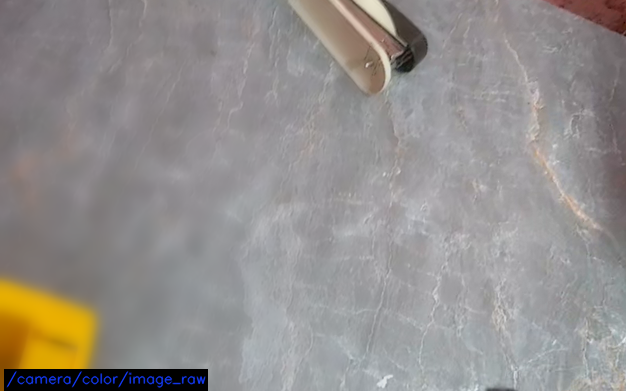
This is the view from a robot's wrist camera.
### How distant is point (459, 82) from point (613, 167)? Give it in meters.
0.139 meters

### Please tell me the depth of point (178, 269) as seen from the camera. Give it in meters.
0.303 meters

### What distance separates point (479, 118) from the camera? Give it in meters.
0.397 meters

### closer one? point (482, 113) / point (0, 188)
point (0, 188)

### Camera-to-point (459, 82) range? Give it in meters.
0.411 meters

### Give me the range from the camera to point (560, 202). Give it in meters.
0.373 meters

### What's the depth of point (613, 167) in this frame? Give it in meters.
0.400 meters

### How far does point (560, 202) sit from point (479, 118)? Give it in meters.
0.083 meters

